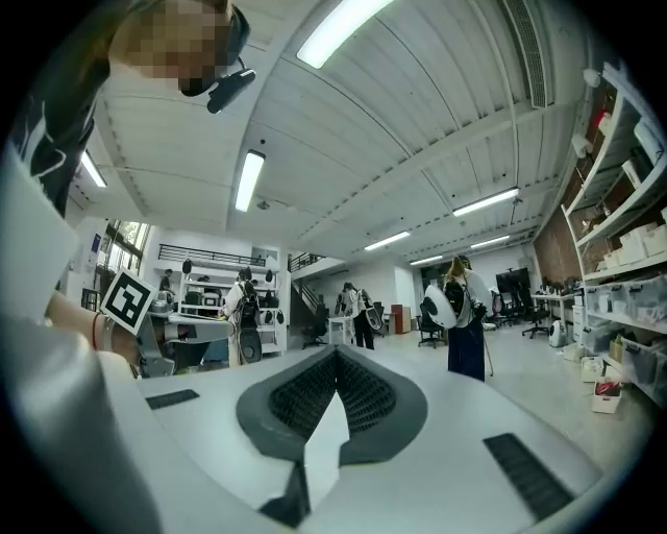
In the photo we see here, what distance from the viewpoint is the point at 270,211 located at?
3.030m

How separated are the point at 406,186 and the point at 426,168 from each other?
46.5cm

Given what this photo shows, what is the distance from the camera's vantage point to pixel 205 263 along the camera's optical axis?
105.16 inches

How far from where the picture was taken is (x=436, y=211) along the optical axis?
9.828ft

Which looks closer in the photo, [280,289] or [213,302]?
[213,302]

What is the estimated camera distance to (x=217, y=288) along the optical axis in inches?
105.71

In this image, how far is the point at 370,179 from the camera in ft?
7.474

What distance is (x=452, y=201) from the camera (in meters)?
2.614

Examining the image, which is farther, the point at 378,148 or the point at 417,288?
the point at 417,288

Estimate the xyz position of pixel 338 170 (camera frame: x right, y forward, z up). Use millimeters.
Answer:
(41, 2104, 1464)

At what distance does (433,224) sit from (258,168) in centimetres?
382.3

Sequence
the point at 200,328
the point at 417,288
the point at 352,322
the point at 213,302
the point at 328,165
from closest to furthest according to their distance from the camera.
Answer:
the point at 200,328 → the point at 328,165 → the point at 213,302 → the point at 352,322 → the point at 417,288

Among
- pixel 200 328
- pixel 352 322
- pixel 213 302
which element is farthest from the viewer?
pixel 352 322

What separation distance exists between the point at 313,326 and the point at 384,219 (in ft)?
10.653

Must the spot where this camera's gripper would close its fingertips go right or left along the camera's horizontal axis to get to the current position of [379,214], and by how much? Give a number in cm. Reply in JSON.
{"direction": "right", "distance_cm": 97.8}

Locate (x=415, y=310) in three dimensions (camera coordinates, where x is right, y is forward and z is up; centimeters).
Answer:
(313.8, 567.8, -161.6)

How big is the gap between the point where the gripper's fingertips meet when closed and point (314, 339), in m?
4.227

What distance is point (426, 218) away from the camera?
131.00 inches

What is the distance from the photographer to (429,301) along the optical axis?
3.899 feet

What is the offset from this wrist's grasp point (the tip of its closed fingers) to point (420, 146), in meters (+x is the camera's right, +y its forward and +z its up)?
(1.120, 1.490, 1.658)

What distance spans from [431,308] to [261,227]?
3.899 m

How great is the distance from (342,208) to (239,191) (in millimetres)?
1819

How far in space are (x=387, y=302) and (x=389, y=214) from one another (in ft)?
10.493

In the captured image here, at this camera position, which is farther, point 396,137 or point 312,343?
point 312,343

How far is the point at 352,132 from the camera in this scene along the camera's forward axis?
151.4 centimetres

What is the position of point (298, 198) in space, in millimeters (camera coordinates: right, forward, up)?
(-681, 2719, 1304)

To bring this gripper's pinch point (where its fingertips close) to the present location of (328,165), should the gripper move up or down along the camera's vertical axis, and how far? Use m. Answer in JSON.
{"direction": "up", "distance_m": 1.537}
